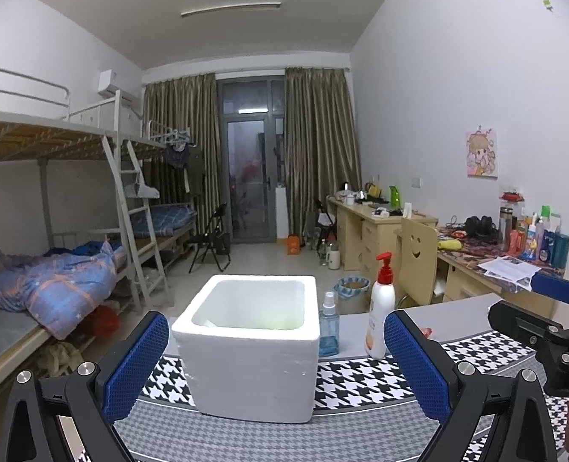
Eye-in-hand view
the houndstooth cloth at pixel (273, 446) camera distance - 258 mm.
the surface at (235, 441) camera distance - 262 mm.
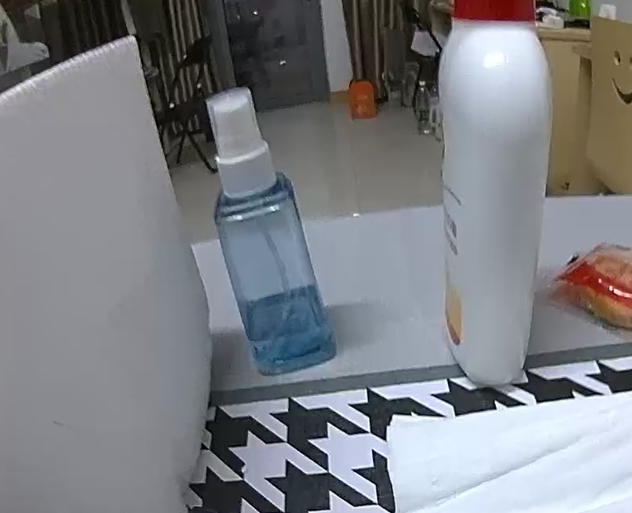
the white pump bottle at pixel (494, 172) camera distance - 149 mm.
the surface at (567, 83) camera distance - 1431 mm.
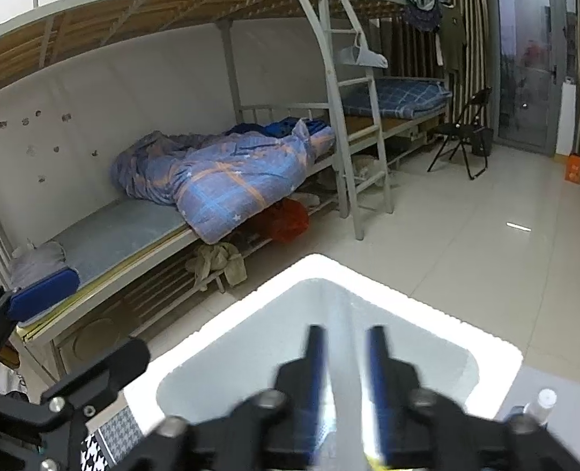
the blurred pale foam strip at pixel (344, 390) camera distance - 112 mm.
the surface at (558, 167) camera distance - 2416 mm.
